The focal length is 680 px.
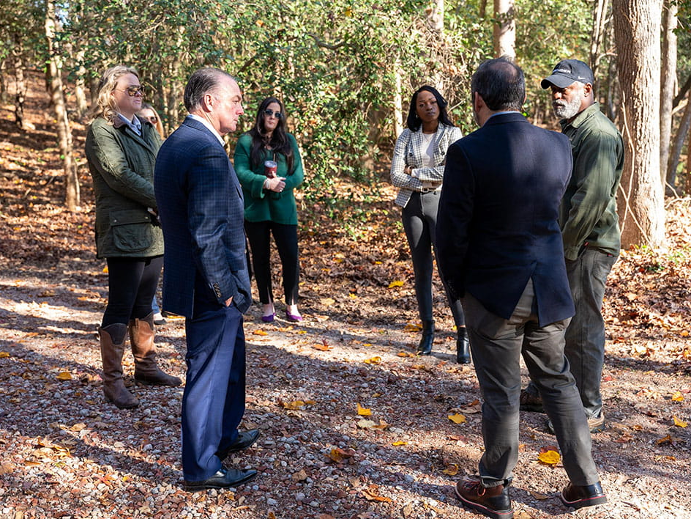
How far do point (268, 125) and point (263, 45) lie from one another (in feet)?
8.92

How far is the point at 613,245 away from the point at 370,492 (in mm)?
2092

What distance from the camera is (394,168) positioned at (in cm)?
583

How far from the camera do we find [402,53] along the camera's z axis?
9.66m

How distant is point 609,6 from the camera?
2397 centimetres

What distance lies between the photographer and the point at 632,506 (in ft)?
11.7

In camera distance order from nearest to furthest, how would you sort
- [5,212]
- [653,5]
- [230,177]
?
[230,177]
[653,5]
[5,212]

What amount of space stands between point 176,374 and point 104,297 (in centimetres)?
320

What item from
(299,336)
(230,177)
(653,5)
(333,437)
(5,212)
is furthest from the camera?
(5,212)

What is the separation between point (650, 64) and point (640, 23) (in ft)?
1.76

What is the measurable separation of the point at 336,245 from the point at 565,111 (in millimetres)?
7128

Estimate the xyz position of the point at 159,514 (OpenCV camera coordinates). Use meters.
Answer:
(-0.94, 1.28, 3.43)

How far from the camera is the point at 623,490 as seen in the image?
12.3 feet

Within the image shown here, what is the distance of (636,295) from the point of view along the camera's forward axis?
7.78m

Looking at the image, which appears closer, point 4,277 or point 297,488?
point 297,488

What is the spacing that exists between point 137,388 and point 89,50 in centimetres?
554

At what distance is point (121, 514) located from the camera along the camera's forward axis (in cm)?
343

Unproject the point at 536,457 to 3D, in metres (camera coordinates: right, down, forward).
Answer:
(1.14, 1.18, 4.11)

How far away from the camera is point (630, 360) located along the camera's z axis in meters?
6.10

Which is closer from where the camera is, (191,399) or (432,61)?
(191,399)

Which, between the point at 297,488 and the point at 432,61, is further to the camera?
the point at 432,61

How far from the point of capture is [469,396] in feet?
16.9

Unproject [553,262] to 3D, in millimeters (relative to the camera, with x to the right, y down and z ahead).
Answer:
(969, 15, 3198)
